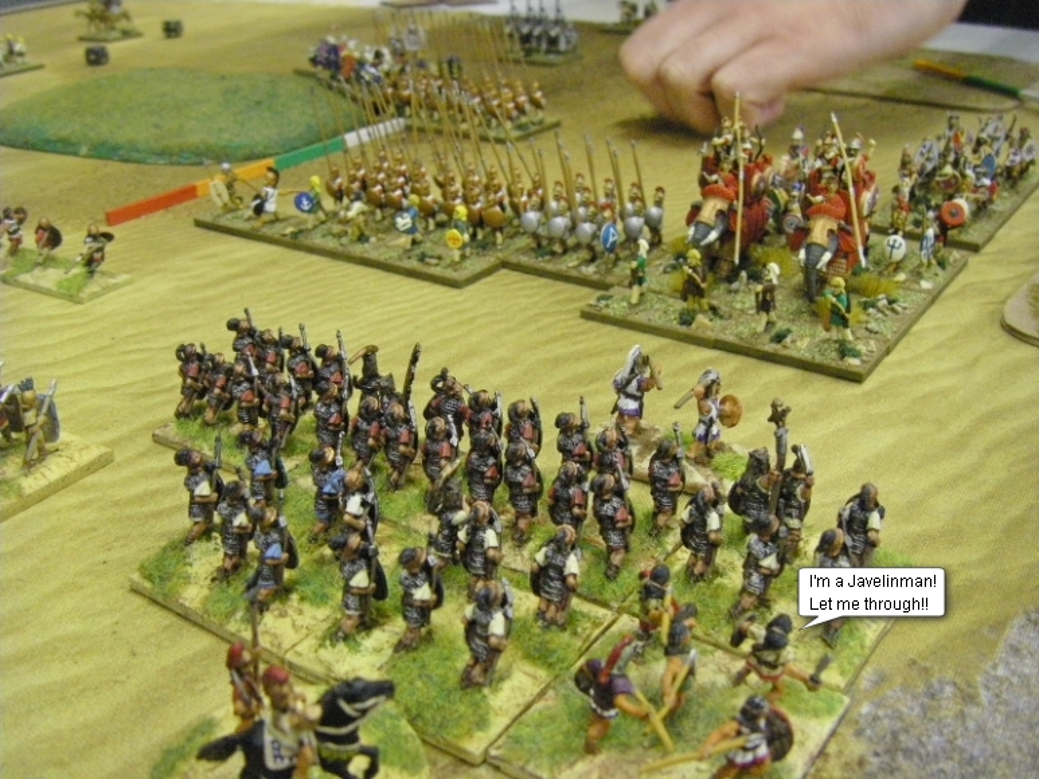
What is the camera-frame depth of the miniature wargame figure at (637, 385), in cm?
25.0
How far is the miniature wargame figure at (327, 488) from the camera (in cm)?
21.7
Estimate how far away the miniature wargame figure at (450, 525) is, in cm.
20.6
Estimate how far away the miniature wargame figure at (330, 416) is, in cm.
24.1
